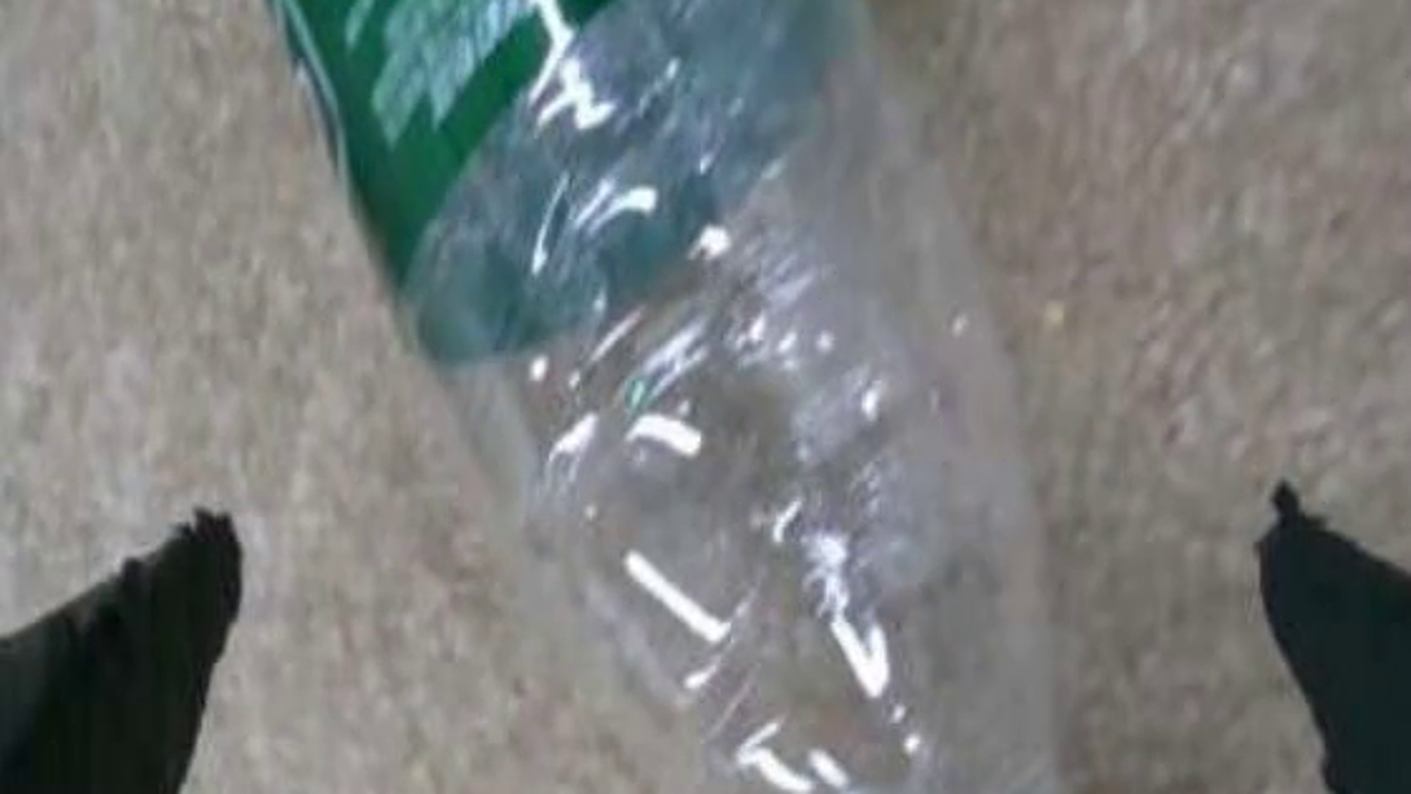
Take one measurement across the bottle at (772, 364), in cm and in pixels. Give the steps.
Actual size ≈ 5.2 cm
Edge pixels: (505, 478), (976, 279)
Size in pixels = √((976 − 505)² + (478 − 279)²) = 511 px
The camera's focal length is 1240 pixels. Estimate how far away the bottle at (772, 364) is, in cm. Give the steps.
Distance = focal length × actual size ÷ size in pixels = 1240 × 5.2 ÷ 511 = 12.6 cm
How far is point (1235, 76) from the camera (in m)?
0.140
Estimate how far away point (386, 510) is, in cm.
21.1
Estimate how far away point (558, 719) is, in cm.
19.5
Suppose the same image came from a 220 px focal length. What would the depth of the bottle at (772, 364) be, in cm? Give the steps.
Distance = focal length × actual size ÷ size in pixels = 220 × 5.2 ÷ 511 = 2.2 cm
